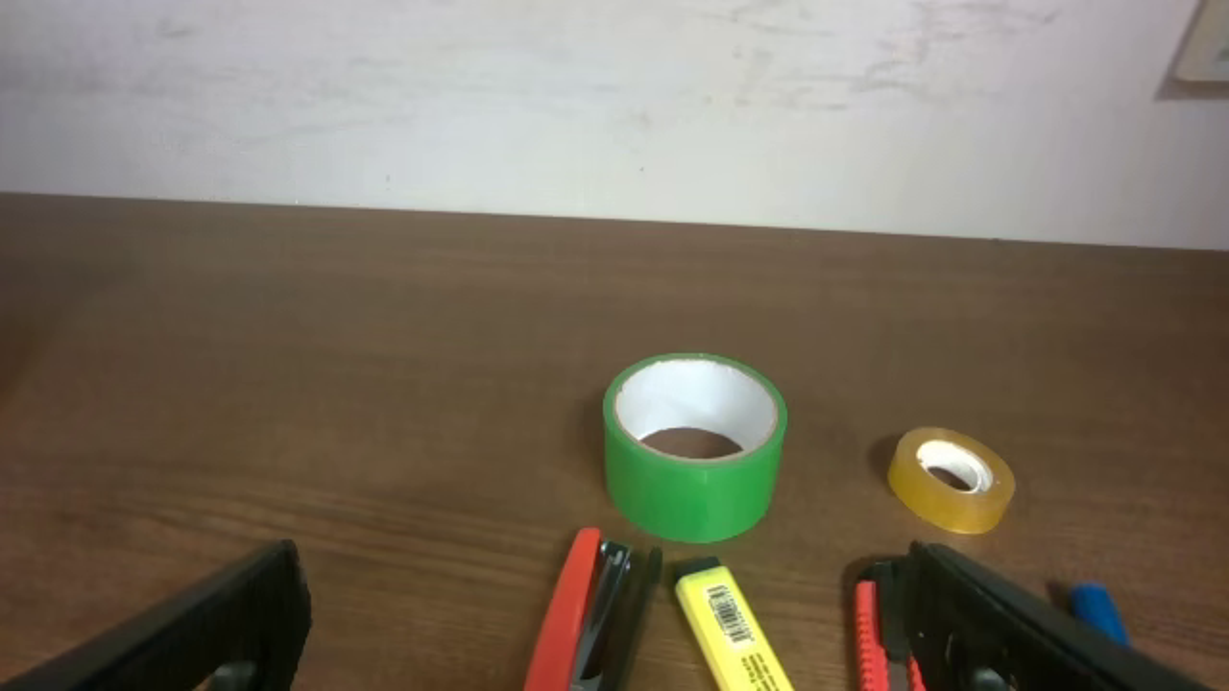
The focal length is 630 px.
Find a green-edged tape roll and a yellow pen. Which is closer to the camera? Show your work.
Green-edged tape roll: at (694, 500), depth ≈ 28.0 cm
Yellow pen: at (719, 624), depth ≈ 24.5 cm
Depths: 24.5 < 28.0
Answer: yellow pen
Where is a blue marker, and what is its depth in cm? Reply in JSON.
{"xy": [1095, 594], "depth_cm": 25.5}
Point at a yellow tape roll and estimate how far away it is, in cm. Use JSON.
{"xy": [936, 452], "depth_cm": 32.4}
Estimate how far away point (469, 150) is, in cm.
61.7
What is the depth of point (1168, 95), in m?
0.496
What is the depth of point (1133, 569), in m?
0.281
